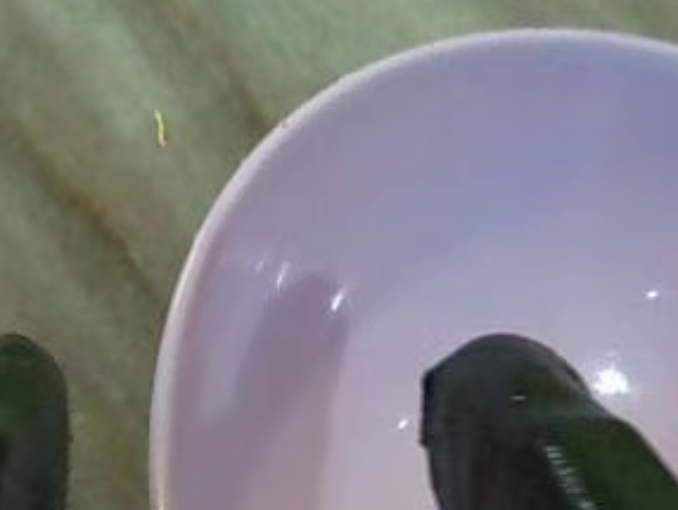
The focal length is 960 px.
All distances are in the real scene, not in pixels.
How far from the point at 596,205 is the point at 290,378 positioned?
0.195 ft

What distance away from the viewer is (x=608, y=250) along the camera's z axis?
168 millimetres

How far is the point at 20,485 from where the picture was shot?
0.073m

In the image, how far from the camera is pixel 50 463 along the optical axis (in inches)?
3.43

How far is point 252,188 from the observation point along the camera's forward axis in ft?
0.439

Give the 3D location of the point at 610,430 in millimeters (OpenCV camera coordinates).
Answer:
(21, 14, 80)

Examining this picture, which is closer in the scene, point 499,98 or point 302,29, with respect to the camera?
point 499,98

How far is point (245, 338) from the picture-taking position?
13.1 centimetres

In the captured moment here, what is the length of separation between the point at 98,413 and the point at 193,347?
0.029 m

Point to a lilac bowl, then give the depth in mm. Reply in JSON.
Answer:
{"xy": [378, 290], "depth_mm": 150}

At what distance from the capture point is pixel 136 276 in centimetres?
15.9

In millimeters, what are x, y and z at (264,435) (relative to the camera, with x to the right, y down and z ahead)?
(-11, 25, 132)

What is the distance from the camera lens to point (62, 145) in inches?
6.78

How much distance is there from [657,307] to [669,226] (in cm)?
1.4

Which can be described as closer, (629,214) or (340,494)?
(340,494)

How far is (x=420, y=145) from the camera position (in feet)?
0.465
